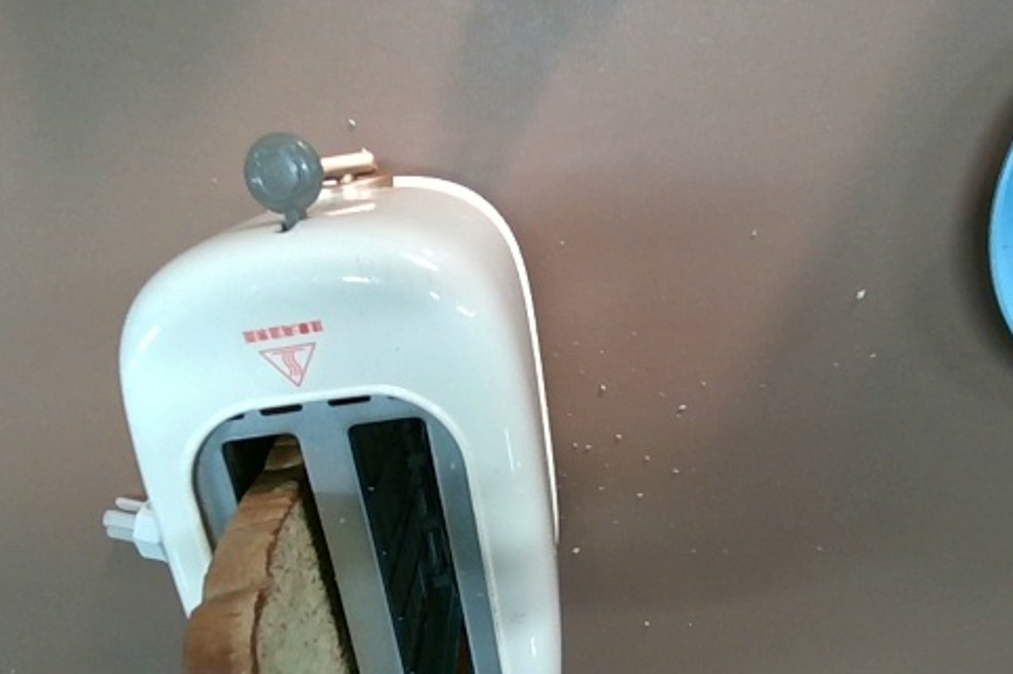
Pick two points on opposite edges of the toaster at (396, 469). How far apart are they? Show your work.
Actual size ≈ 13.4 cm
Edge pixels: (142, 477), (552, 465)
Apparent size = √((552 - 142)² + (477 - 465)²) = 410 px
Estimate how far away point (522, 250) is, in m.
0.39
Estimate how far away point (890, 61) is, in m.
0.36
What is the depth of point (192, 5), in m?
0.35
